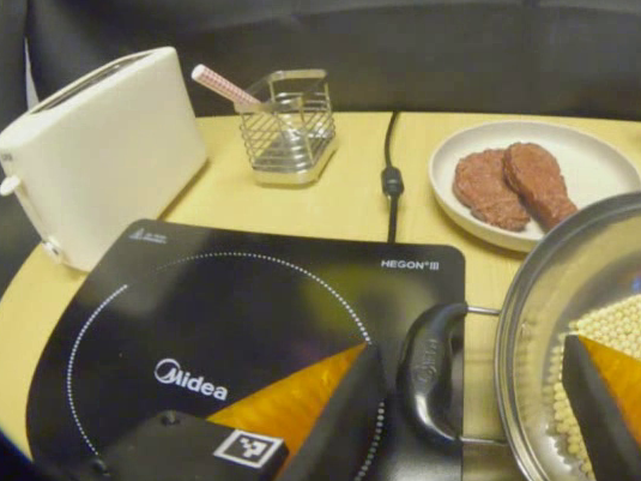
is pixel (x=362, y=229) nearer to camera compared to pixel (x=409, y=166)
(yes/no) Yes
Guess how far pixel (x=465, y=202) is from the lens. Measure in cm. Round it. 33
what depth is pixel (x=580, y=80) at
Measure in cm. Round it. 39
